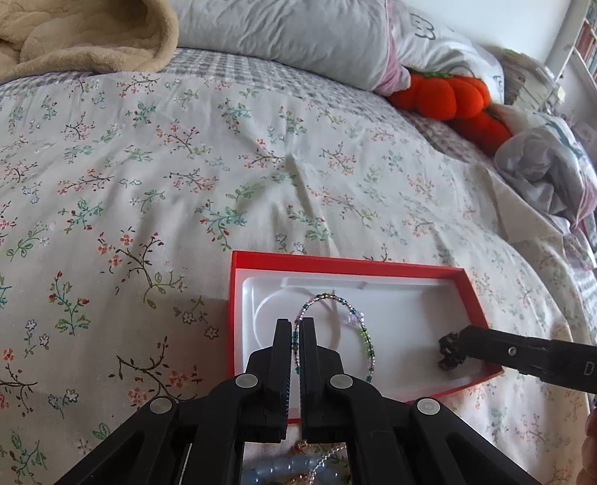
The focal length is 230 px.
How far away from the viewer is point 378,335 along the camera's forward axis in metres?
0.16

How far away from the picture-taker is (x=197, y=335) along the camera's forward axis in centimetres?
16.6

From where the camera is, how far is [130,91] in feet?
0.92

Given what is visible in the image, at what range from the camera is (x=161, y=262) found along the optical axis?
0.18 m

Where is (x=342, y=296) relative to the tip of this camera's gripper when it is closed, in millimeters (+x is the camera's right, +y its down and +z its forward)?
(28, -6, 45)

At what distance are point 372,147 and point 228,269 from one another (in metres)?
0.31

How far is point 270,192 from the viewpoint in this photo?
27.2cm

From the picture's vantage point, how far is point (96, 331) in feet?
0.44

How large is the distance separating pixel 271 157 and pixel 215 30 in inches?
16.85

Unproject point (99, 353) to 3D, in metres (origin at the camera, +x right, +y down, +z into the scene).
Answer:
(-0.122, 0.062, 0.127)

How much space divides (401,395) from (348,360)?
0.04m

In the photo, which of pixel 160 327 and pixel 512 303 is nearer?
pixel 160 327

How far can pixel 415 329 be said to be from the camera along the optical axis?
0.17 m

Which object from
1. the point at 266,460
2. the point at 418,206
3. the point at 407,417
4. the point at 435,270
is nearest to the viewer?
the point at 407,417

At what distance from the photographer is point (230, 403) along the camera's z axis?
0.07 metres

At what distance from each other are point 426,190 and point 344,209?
22.3cm

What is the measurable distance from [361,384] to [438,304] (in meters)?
0.14

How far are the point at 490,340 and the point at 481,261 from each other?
0.25m

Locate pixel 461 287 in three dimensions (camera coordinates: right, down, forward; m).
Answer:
(0.130, 0.029, 0.193)

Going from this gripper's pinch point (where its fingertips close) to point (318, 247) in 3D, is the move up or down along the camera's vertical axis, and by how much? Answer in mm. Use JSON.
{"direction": "up", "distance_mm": 38}

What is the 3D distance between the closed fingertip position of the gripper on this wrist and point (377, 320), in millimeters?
66

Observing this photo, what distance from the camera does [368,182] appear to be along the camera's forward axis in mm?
381

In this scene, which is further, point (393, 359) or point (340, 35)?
point (340, 35)

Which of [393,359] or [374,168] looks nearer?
[393,359]

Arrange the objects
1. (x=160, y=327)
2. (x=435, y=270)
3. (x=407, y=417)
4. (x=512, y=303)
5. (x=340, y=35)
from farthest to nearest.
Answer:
(x=340, y=35) > (x=512, y=303) > (x=435, y=270) > (x=160, y=327) > (x=407, y=417)

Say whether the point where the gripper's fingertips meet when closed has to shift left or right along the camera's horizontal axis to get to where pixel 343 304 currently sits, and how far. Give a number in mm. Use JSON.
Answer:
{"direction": "right", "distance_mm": 28}

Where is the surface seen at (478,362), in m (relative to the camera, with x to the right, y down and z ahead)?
(0.131, 0.081, 0.158)
